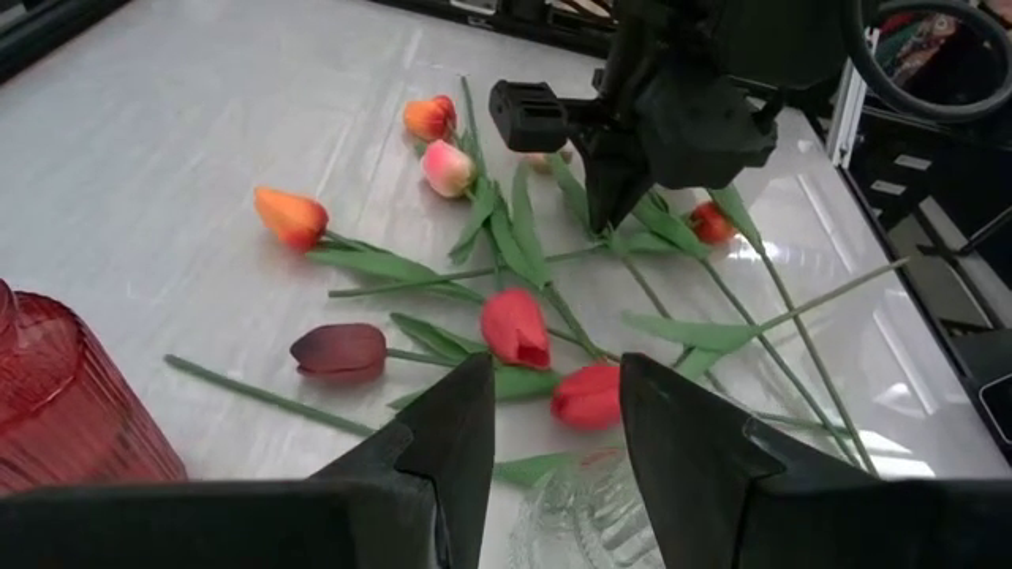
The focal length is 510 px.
If a hook dragged the red vase horizontally until it reached the nearer side edge of the picture, would it move right or left? Answer: left
Which of the two gets the smaller horizontal pixel coordinate, the flower @ column 514, row 332 or the red vase? Answer: the red vase
Suppose a cable pulls the red vase and the flower @ column 514, row 332 toward the lens at the same speed. Does the flower @ column 514, row 332 arrive first? Answer: no
Viewing this photo on a small screen that starts at the top and scrolls down, which of the red vase or the flower @ column 514, row 332 comes into view first? Answer: the flower
